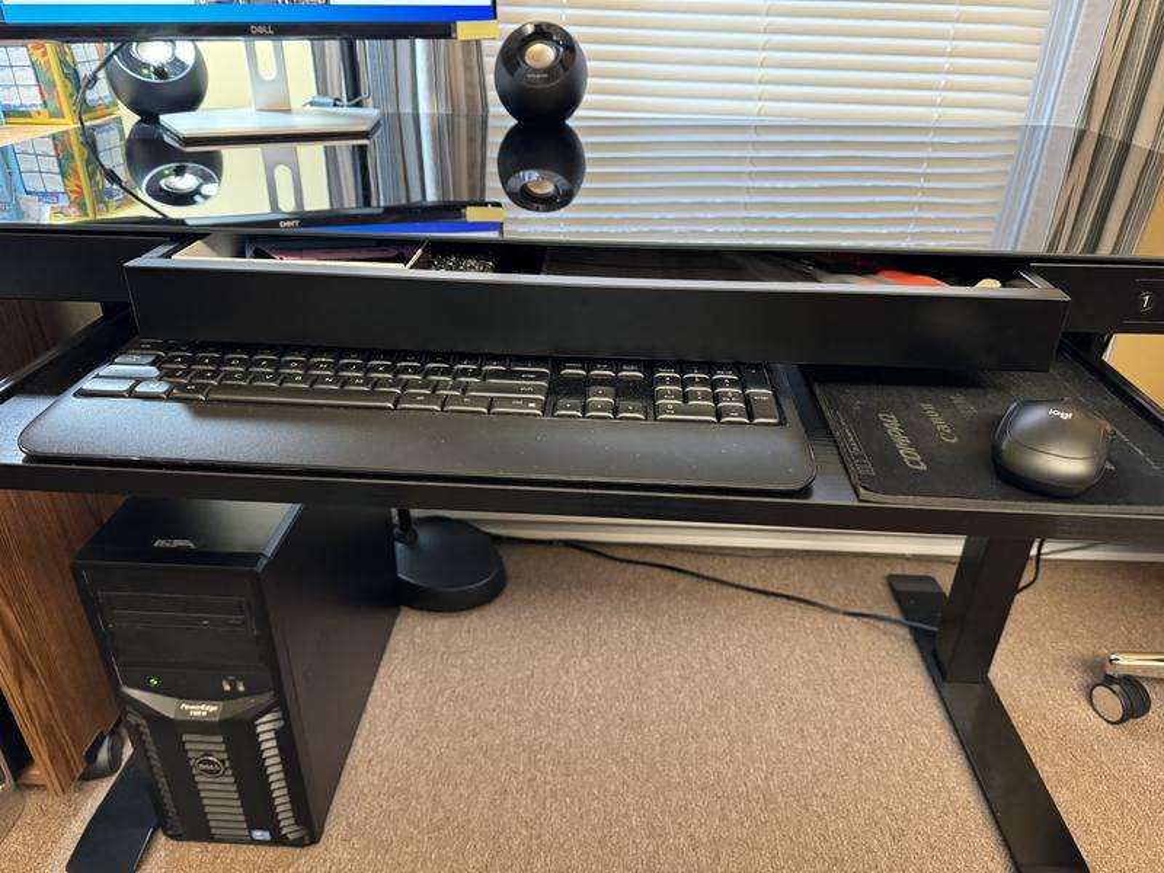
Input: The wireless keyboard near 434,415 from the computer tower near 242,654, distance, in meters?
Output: 0.371 meters
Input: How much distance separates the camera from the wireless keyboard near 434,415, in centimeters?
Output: 79.9 centimeters
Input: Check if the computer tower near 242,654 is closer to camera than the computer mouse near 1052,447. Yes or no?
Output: no
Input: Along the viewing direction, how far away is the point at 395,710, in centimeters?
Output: 133.2 centimeters
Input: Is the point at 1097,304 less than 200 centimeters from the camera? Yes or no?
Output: yes
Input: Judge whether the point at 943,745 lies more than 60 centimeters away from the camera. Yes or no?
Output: yes
